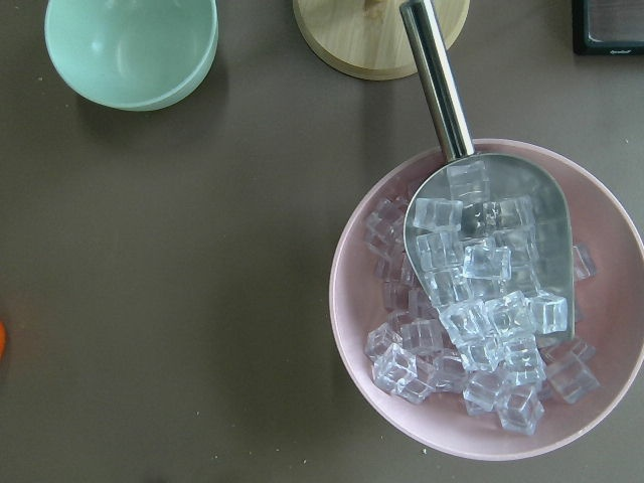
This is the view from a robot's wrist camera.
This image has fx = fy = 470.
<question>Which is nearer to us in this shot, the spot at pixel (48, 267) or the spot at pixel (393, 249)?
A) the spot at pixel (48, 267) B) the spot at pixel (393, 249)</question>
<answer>B)</answer>
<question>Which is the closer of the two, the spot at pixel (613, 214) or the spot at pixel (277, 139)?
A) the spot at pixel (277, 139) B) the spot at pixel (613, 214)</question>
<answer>B)</answer>
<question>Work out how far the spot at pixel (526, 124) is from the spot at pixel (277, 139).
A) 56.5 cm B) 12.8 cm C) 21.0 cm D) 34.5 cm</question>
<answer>C)</answer>
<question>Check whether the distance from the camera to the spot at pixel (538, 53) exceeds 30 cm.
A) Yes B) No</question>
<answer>A)</answer>
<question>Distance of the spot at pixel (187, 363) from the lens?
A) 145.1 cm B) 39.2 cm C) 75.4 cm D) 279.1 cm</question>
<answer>B)</answer>
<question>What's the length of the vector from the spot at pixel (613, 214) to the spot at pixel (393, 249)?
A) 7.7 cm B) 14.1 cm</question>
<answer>B)</answer>
